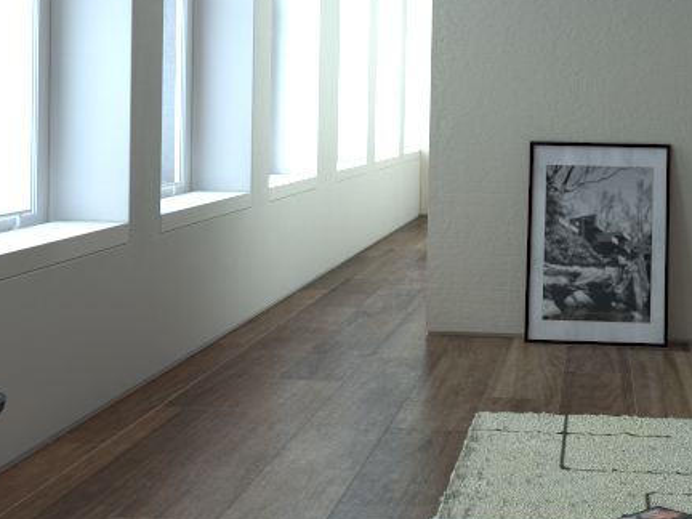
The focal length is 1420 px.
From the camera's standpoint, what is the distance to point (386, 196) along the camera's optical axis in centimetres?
1241

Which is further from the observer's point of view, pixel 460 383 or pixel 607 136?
pixel 607 136

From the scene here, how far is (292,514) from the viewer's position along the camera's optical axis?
13.5 ft

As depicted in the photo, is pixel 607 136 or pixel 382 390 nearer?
pixel 382 390

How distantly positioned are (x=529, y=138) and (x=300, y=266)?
7.60ft

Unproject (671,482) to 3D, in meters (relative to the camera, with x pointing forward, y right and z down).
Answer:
(4.32, 0.99, 0.68)

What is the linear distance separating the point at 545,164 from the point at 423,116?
766 cm

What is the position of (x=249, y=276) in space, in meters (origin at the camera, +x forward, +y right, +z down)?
(7.63, -0.51, 0.08)

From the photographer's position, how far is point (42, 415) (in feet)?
16.1

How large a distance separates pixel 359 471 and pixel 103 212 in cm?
173

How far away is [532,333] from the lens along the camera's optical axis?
6962mm

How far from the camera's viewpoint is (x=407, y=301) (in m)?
8.36

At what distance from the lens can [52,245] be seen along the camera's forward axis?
4.91 m

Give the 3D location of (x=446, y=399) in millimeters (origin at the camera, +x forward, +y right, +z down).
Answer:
(5654, 398, 551)

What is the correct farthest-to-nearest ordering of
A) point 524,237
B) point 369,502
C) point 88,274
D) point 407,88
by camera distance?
1. point 407,88
2. point 524,237
3. point 88,274
4. point 369,502

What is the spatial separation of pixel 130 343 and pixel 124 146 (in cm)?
78

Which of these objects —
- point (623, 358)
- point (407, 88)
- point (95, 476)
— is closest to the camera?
point (95, 476)

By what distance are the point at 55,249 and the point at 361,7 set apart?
662 cm

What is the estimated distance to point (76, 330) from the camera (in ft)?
17.0

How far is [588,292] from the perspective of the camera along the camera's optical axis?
6928 mm

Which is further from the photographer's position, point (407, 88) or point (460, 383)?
point (407, 88)

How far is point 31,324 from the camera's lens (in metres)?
4.78

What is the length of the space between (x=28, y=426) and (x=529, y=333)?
2899mm
